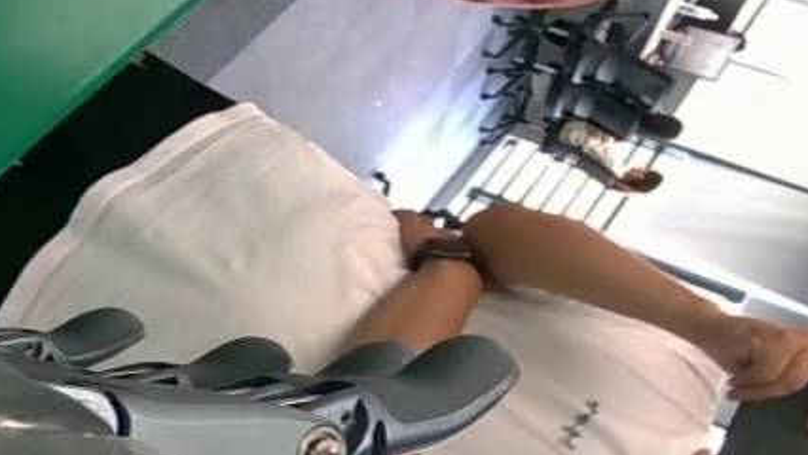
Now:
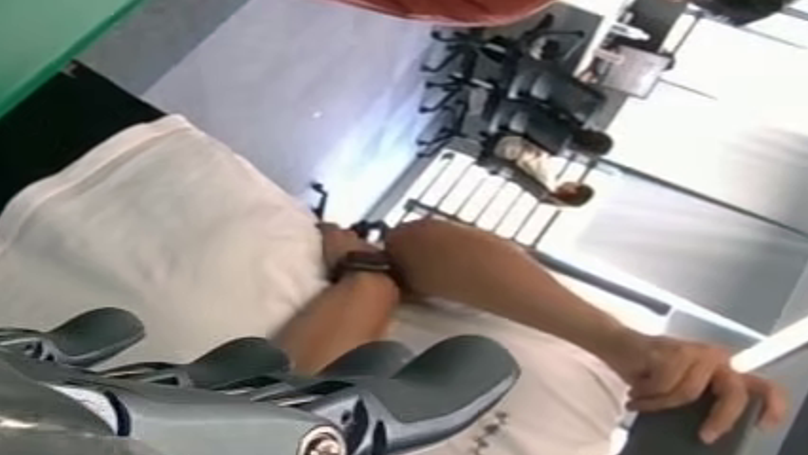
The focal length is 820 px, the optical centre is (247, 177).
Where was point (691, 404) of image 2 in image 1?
[798, 393]
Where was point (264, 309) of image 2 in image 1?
[346, 299]
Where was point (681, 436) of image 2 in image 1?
[789, 427]
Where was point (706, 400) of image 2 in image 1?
out of view
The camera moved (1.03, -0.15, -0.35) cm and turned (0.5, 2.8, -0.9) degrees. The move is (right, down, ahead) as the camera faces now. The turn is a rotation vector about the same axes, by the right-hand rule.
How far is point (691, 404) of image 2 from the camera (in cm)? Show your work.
Match in image 1: (798, 393)
Lens distortion: small
With the camera's turn undone = (798, 393) rotated by (-0.5, -2.8, 0.9) degrees = (739, 402)
Parallax in x = 739 − 691 = 48 px
Pixels from centre = 739 − 247 = 492 px
Depth = (focal length × move right − pixels from centre × move ahead) / parallax = (820 × 1.03 − 492 × (-0.35)) / 48 = (844.6 − (-172.2)) / 48 = 1016.8 / 48 = 21.2 cm
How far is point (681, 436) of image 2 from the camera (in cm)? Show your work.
Match in image 1: (789, 427)
Lens distortion: small
With the camera's turn undone = (789, 427) rotated by (-0.5, -2.8, 0.9) degrees = (731, 435)
Parallax in x = 731 − 681 = 50 px
Pixels from centre = 731 − 247 = 484 px
Depth = (focal length × move right − pixels from centre × move ahead) / parallax = (820 × 1.03 − 484 × (-0.35)) / 50 = (844.6 − (-169.4)) / 50 = 1014 / 50 = 20.3 cm
